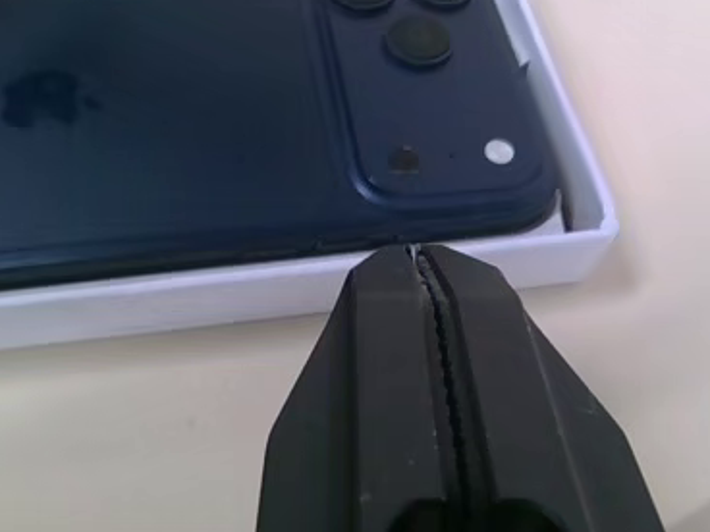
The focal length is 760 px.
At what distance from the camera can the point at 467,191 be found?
144mm

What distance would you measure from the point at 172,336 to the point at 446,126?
67mm

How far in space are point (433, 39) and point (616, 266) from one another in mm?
62

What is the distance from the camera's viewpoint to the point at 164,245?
13.1 cm

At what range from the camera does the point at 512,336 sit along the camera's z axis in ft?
0.24

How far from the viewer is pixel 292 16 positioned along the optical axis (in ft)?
0.54

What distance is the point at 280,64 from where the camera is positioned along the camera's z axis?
0.16m

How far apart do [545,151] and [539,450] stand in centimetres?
10.2

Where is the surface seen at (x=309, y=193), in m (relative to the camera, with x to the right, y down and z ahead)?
(-0.008, -0.013, 0.136)

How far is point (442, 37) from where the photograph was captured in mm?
162

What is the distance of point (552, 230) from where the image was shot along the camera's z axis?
0.15 metres

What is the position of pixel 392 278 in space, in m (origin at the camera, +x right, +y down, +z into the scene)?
(0.004, 0.001, 0.081)

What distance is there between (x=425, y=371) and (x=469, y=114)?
0.318 ft

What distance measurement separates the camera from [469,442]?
0.06 meters

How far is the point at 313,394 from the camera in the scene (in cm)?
7.0

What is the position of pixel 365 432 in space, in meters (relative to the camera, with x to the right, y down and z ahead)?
(0.001, 0.013, 0.062)

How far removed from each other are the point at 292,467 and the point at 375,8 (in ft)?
0.41

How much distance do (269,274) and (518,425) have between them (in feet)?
0.24

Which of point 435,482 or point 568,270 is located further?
point 568,270

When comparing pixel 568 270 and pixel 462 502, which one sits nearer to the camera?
pixel 462 502
